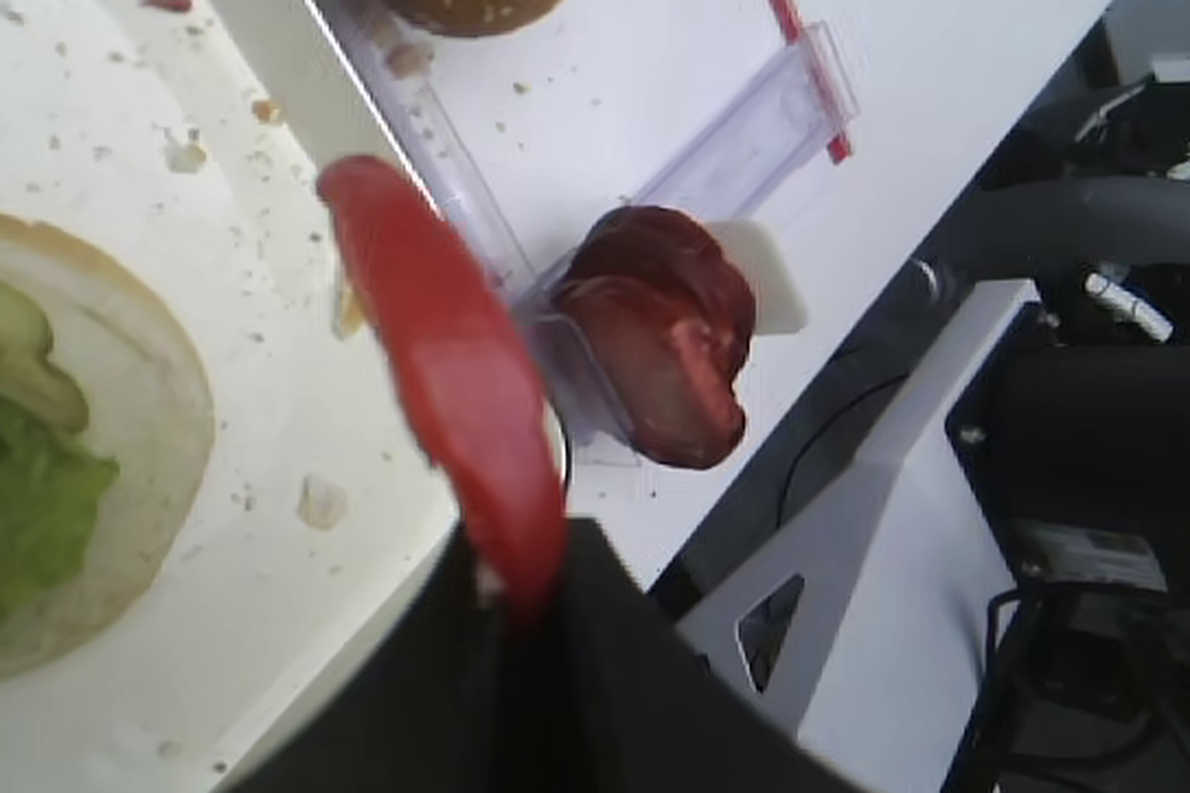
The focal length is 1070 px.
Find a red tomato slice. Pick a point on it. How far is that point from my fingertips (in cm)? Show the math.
Where the fingertips would meet: pixel (530, 593), depth ≈ 12.1 cm
Red tomato slice: pixel (443, 375), depth ≈ 9.4 cm
Ahead = object depth − fingertip depth = 9.4 − 12.1 = -2.7 cm
Right of the fingertips ≈ -0.8 cm
Down from the fingertips ≈ -2.5 cm
Total distance = √(ahead² + right² + down²) = √((-2.7)² + (-0.8)² + (-2.5)²) = 3.8 cm
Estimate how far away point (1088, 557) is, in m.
0.398
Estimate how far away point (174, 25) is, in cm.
23.9
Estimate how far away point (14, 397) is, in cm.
20.2
